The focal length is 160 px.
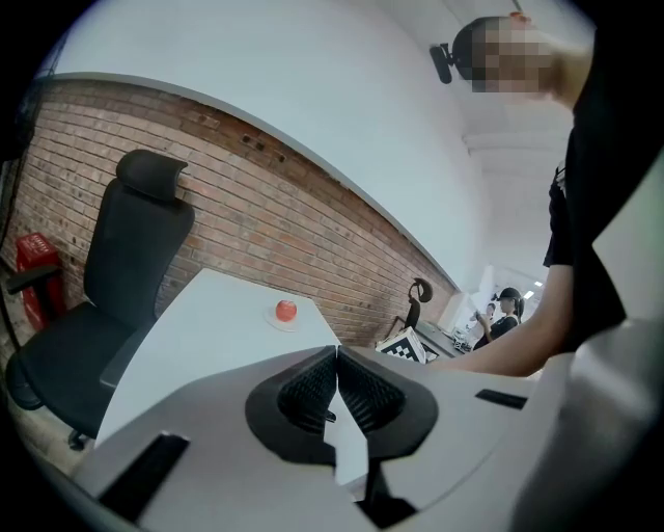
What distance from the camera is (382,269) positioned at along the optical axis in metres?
1.22

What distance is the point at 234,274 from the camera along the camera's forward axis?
719mm

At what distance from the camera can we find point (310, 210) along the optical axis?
0.81 metres

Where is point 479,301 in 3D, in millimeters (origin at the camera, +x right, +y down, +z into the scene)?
(2863, 679, 2419)

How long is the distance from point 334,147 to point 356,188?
238 millimetres

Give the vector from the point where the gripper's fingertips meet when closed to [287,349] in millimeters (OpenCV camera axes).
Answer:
(-157, 203, 336)

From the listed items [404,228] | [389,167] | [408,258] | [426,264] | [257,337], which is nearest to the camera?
[257,337]

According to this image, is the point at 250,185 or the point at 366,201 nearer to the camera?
the point at 250,185

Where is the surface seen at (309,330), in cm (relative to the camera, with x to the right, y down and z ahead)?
(-10.5, 25.8, 60.7)

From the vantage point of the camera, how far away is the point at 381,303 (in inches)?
53.38

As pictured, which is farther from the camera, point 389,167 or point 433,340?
point 433,340

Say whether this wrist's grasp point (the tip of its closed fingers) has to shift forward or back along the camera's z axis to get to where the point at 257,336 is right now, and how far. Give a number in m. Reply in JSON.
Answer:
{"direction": "forward", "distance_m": 0.324}

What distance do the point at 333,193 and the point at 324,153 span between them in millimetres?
245

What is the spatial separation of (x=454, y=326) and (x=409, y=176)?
2.72 m

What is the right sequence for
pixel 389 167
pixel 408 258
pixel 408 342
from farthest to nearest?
pixel 408 258 → pixel 389 167 → pixel 408 342

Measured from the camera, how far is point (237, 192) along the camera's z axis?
616 millimetres

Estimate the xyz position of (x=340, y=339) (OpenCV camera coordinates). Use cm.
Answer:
(4.5, 60.5, 125.2)

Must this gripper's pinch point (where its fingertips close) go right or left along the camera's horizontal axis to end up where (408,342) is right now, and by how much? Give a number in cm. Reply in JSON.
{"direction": "right", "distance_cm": 12.0}

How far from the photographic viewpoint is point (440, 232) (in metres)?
1.25

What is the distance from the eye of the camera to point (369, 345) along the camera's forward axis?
1508mm

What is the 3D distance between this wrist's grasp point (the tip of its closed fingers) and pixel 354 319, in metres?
1.21

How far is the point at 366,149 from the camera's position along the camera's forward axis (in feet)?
2.30

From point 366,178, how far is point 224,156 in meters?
0.70

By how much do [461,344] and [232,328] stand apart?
195.7 cm

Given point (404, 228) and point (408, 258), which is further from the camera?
point (408, 258)

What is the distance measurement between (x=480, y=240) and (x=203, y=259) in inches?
129.24

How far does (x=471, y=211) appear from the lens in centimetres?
151.0
